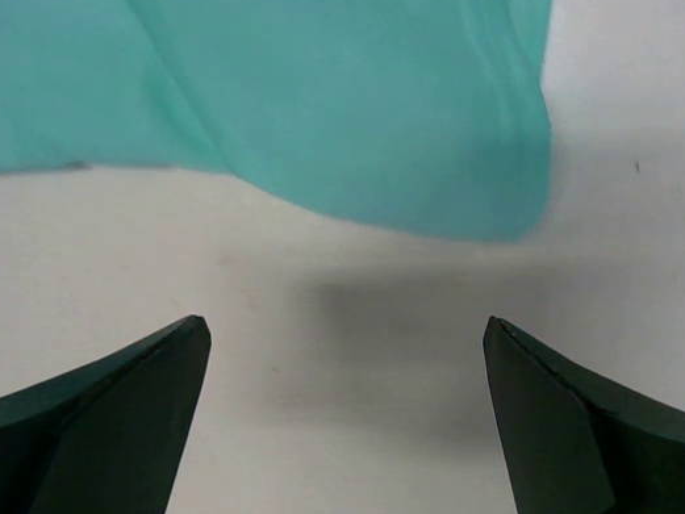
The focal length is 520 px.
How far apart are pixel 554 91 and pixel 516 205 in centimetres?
4.1

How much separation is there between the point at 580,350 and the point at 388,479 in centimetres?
10.3

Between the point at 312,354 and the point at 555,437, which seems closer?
the point at 555,437

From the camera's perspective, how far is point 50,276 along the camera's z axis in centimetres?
23.8

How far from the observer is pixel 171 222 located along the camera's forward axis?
0.218m

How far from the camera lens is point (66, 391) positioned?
9.1 cm

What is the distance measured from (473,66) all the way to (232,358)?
0.155m

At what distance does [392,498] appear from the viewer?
233 mm

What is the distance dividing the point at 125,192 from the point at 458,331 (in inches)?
5.86

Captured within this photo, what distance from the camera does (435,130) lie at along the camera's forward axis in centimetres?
18.7

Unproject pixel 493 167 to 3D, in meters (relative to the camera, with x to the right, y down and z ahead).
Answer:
(0.055, -0.033, 0.186)

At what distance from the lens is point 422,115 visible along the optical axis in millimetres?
187

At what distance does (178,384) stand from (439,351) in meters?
0.115

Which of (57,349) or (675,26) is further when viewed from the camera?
(57,349)

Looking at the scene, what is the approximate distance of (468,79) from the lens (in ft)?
0.591

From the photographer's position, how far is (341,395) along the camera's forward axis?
8.82 inches

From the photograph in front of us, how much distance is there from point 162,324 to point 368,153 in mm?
120

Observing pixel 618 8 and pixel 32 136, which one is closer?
pixel 618 8

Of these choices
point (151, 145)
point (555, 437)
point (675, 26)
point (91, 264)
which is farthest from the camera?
point (91, 264)

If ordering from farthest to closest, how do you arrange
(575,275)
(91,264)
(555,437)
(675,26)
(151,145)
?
(91,264), (151,145), (575,275), (675,26), (555,437)

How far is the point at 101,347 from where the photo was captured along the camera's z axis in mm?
243

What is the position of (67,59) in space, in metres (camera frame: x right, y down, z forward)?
(-0.108, -0.077, 0.208)

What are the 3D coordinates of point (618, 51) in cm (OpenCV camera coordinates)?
(9.2, -6.9, 16.8)
